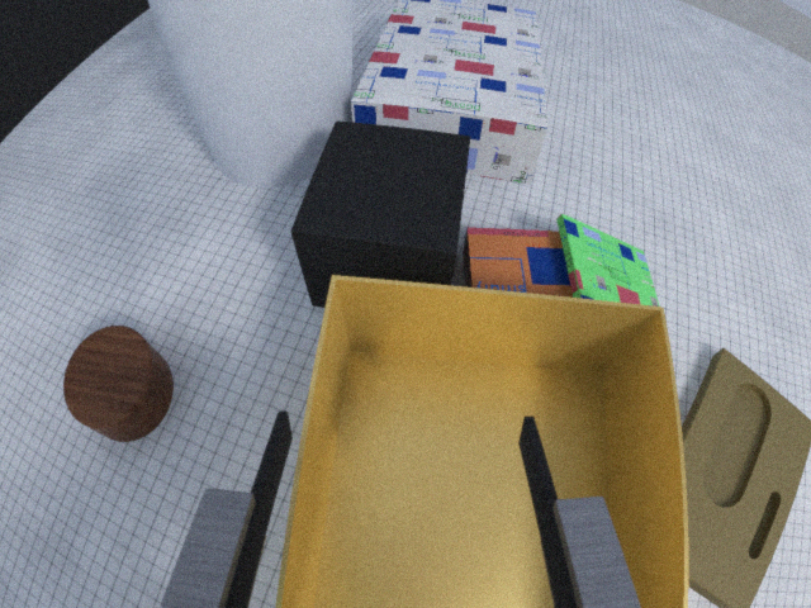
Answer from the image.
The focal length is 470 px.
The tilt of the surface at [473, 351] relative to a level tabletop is 90°.
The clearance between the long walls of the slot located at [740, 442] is 3.4 centimetres.
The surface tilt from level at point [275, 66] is 88°.
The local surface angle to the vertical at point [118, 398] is 90°.
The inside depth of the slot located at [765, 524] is 0.7 centimetres.
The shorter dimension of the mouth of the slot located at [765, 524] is 1.0 centimetres.
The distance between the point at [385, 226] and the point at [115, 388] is 16.6 centimetres.
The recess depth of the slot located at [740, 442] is 0.6 centimetres.
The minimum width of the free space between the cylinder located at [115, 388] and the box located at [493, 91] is 19.6 centimetres.
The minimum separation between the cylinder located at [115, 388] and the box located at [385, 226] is 9.4 centimetres.
